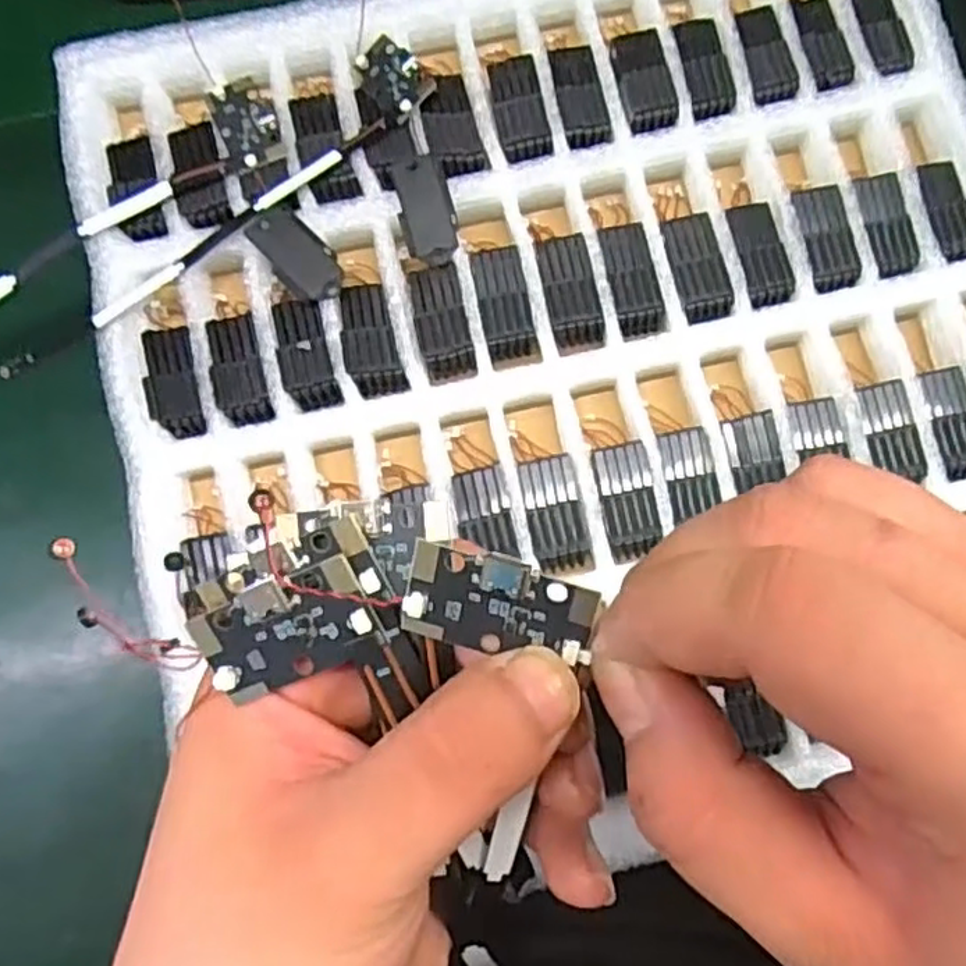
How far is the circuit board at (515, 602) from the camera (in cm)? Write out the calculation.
Opposite edges: (407, 577), (596, 624)
Physical size ≈ 3.6 cm
Size in pixels = √((596 - 407)² + (624 - 577)²) = 195 px
Focal length ≈ 830 px
Distance from the camera = focal length × physical size / size in pixels = 830 × 3.6 / 195 = 15.3 cm
